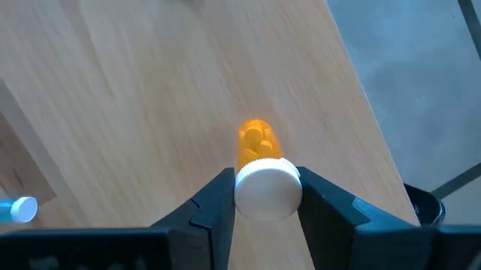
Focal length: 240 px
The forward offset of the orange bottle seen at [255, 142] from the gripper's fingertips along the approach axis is 13mm.
